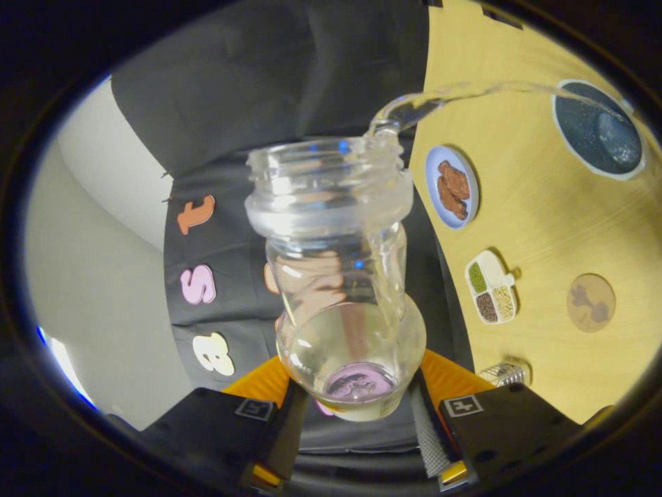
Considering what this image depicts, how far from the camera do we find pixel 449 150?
36.0 centimetres

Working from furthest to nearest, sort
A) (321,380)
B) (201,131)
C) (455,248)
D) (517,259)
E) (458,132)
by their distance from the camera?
(201,131)
(455,248)
(458,132)
(517,259)
(321,380)

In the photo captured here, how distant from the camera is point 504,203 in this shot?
10.87 inches

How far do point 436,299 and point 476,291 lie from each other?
11.43 inches

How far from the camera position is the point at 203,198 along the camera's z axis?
3.630ft

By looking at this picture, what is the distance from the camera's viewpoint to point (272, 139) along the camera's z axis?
40.26 inches

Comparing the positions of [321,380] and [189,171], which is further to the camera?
[189,171]

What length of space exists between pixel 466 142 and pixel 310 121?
82.2cm

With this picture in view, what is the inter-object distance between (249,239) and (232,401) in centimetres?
91.9

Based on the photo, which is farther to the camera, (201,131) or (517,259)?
(201,131)

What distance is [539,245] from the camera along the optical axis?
0.704 feet

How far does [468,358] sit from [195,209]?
4.922 feet

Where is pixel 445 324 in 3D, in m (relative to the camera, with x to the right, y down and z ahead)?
(0.371, 0.287, 0.640)

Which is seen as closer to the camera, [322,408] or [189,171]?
[322,408]

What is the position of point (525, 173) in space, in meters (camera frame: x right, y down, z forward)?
(0.259, -0.125, 0.208)

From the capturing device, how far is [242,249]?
917 millimetres

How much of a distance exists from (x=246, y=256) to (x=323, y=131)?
2.456ft

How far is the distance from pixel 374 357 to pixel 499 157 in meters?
0.364

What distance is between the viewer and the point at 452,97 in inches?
11.42

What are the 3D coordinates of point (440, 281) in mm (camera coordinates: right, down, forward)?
(359, 126, 678)

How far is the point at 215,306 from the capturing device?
86.5cm

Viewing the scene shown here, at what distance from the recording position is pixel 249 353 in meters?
0.765

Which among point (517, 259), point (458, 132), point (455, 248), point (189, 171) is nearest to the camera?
point (517, 259)
